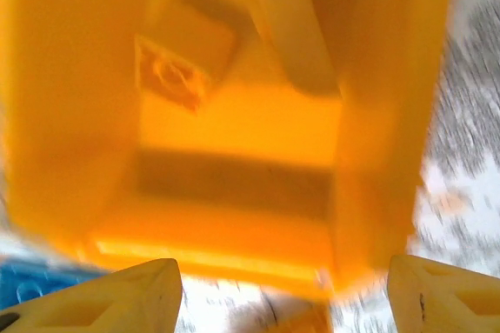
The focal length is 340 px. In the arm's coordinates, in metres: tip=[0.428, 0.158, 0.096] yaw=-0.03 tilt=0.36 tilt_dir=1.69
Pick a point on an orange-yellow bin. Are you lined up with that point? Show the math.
Orange-yellow bin: at (276, 182)
Spot straight below the gripper: (291, 202)
Gap right in the picture ~ -0.007 m
Gap up in the picture ~ 0.010 m
Picture right, in the arm's axes = (cos(yaw), sin(yaw)) = (cos(-0.03), sin(-0.03)) = (1.000, -0.030)
Picture up, in the arm's axes = (-sin(yaw), cos(yaw)) = (0.030, 1.000)
Move = gap right * picture right + gap up * picture up = -0.007 * (1.000, -0.030) + 0.010 * (0.030, 1.000) = (-0.007, 0.010) m
New position = tip + move = (0.428, 0.158) + (-0.007, 0.010) = (0.421, 0.168) m
Length of the move = sqrt((-0.007)**2 + 0.010**2) = 0.012 m
Lined up (within 0.02 m)? 0.012 < 0.02, so yes
